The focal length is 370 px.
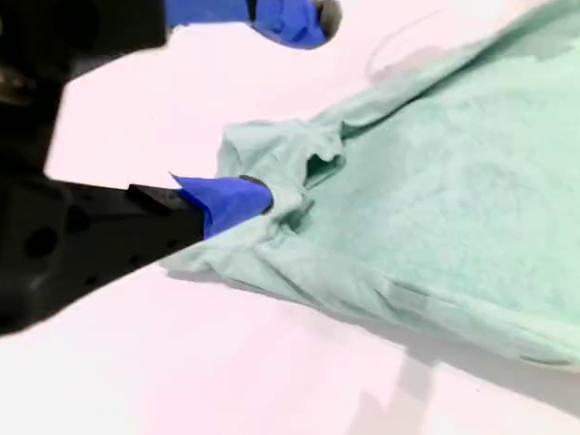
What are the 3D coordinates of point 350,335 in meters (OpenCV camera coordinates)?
(0.027, 0.053, 0.163)

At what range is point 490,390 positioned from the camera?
12.2 cm

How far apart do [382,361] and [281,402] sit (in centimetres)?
5.4

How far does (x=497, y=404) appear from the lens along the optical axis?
0.119m

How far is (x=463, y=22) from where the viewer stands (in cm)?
19.3

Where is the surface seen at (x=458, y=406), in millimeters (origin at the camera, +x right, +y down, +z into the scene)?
(59, 66, 125)

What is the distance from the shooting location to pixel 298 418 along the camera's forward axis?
6.30 inches

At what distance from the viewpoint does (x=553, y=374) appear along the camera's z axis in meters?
0.114

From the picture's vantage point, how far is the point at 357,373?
0.502 feet

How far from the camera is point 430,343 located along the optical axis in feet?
0.458

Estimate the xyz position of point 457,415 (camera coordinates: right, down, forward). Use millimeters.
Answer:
(58, 68, 124)

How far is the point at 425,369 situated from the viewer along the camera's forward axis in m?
0.137

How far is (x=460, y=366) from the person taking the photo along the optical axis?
130 millimetres
